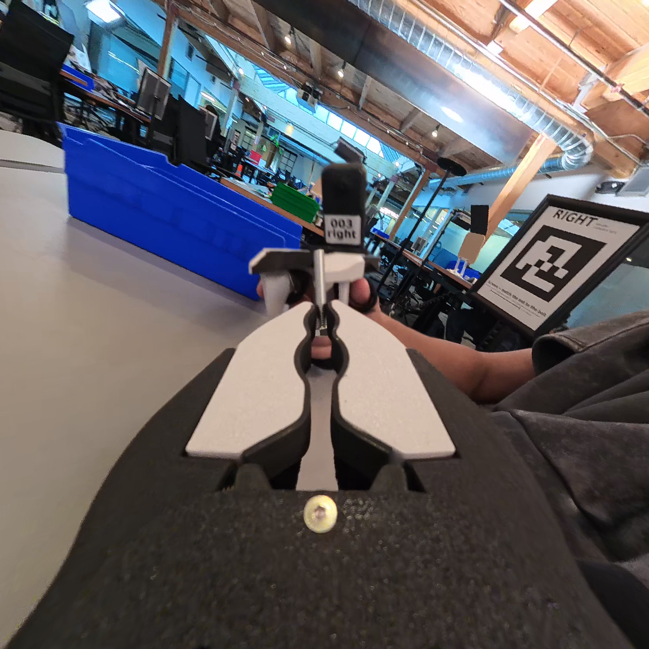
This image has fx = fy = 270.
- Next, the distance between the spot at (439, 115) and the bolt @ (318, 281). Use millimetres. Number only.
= 4715
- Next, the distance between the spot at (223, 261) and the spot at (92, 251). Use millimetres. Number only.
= 140
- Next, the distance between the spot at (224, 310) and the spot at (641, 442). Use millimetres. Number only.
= 386
